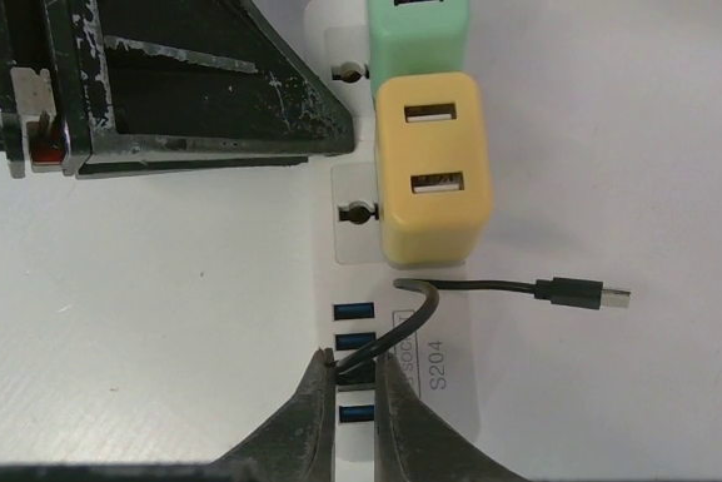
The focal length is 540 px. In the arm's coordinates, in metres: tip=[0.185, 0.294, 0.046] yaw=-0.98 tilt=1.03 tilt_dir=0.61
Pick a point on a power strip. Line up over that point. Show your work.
Power strip: pixel (353, 272)
Going straight down, the gripper lands at: (363, 365)
Offset right in the picture ≈ -0.002 m
Offset up in the picture ≈ 0.028 m
Picture right, in the arm's axes = (cos(yaw), sin(yaw)) = (cos(-0.98), sin(-0.98)) = (0.557, -0.830)
Picture up, in the arm's axes = (-sin(yaw), cos(yaw)) = (0.830, 0.557)
Move = offset right × picture right + offset up × picture up = -0.002 × (0.557, -0.830) + 0.028 × (0.830, 0.557) = (0.022, 0.017) m
New position = tip + move = (0.185, 0.294) + (0.022, 0.017) = (0.207, 0.311) m
Length of the move = √(0.022² + 0.017²) = 0.028 m
Lined up before moving (within 0.02 m)? 0.028 ≥ 0.02, so no
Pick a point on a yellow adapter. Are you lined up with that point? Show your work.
Yellow adapter: pixel (434, 180)
Going straight down, the gripper lands at: (363, 365)
Offset right in the picture ≈ 0.019 m
Offset up in the picture ≈ 0.041 m
Picture right, in the arm's axes = (cos(yaw), sin(yaw)) = (cos(-0.98), sin(-0.98)) = (0.557, -0.830)
Picture up, in the arm's axes = (-sin(yaw), cos(yaw)) = (0.830, 0.557)
Move = offset right × picture right + offset up × picture up = 0.019 × (0.557, -0.830) + 0.041 × (0.830, 0.557) = (0.045, 0.007) m
New position = tip + move = (0.185, 0.294) + (0.045, 0.007) = (0.230, 0.301) m
Length of the move = √(0.045² + 0.007²) = 0.046 m
Lined up (within 0.02 m)? 0.046 ≥ 0.02, so no
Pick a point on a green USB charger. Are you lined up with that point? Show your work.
Green USB charger: pixel (419, 28)
Going straight down, the gripper lands at: (363, 365)
Offset right in the picture ≈ 0.017 m
Offset up in the picture ≈ 0.079 m
Picture right, in the arm's axes = (cos(yaw), sin(yaw)) = (cos(-0.98), sin(-0.98)) = (0.557, -0.830)
Picture up, in the arm's axes = (-sin(yaw), cos(yaw)) = (0.830, 0.557)
Move = offset right × picture right + offset up × picture up = 0.017 × (0.557, -0.830) + 0.079 × (0.830, 0.557) = (0.075, 0.030) m
New position = tip + move = (0.185, 0.294) + (0.075, 0.030) = (0.260, 0.324) m
Length of the move = √(0.075² + 0.030²) = 0.081 m
Lined up (within 0.02 m)? 0.081 ≥ 0.02, so no
